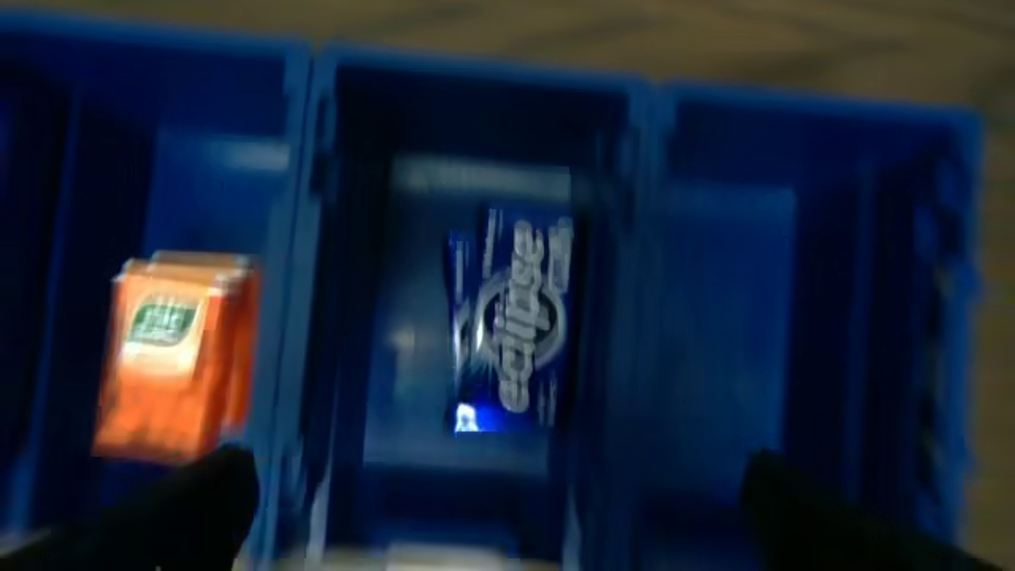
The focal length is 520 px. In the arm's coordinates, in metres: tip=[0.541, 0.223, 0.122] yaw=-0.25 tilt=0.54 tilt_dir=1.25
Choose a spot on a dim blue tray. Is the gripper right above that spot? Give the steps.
Dim blue tray: at (643, 238)
Going straight down, the gripper lands at: (497, 390)
Offset right in the image ~ 0.039 m
Offset up in the image ~ 0.048 m
Image right, in the arm's axes = (cos(yaw), sin(yaw)) = (cos(-0.25), sin(-0.25)) = (0.969, -0.247)
Image up, in the arm's axes = (-sin(yaw), cos(yaw)) = (0.247, 0.969)
Move = offset right * image right + offset up * image up = 0.039 * (0.969, -0.247) + 0.048 * (0.247, 0.969) = (0.050, 0.037) m
Goal = tip + move = (0.541, 0.223) + (0.050, 0.037) = (0.591, 0.260) m
Distance to move = sqrt(0.050**2 + 0.037**2) = 0.062 m
Lined up (within 0.02 m)? 0.062 >= 0.02, so no
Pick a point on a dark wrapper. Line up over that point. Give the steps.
Dark wrapper: at (511, 319)
Going straight down, the gripper lands at: (497, 390)
Offset right in the image ~ 0.004 m
Offset up in the image ~ 0.024 m
Image right, in the arm's axes = (cos(yaw), sin(yaw)) = (cos(-0.25), sin(-0.25)) = (0.969, -0.247)
Image up, in the arm's axes = (-sin(yaw), cos(yaw)) = (0.247, 0.969)
Move = offset right * image right + offset up * image up = 0.004 * (0.969, -0.247) + 0.024 * (0.247, 0.969) = (0.010, 0.022) m
Goal = tip + move = (0.541, 0.223) + (0.010, 0.022) = (0.551, 0.245) m
Distance to move = sqrt(0.010**2 + 0.022**2) = 0.024 m
Lined up before moving (within 0.02 m)? 0.024 >= 0.02, so no
